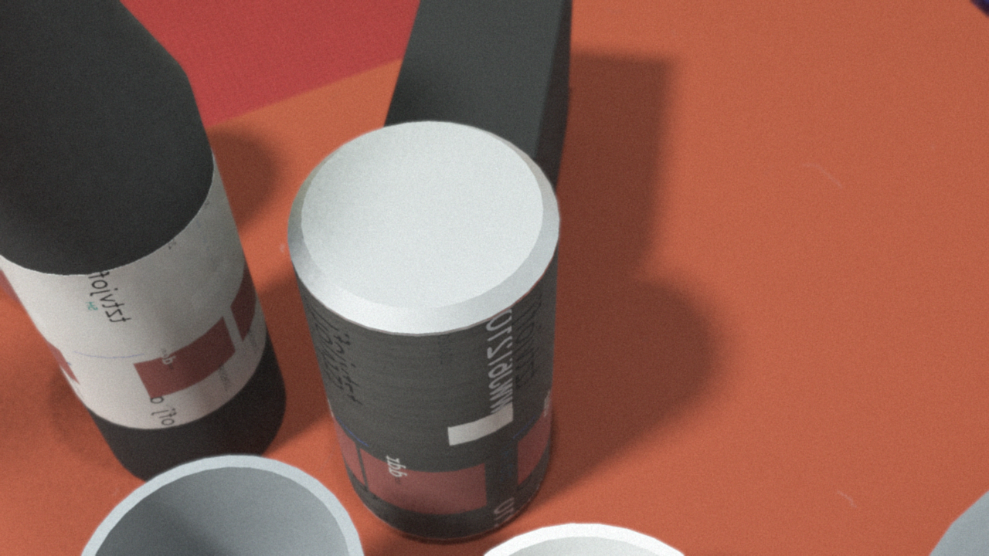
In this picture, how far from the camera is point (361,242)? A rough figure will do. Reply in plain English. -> Maybe 0.27m.
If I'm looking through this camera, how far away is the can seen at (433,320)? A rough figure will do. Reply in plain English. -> 0.26m, roughly.
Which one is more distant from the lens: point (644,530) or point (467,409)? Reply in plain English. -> Point (644,530) is the more distant one.
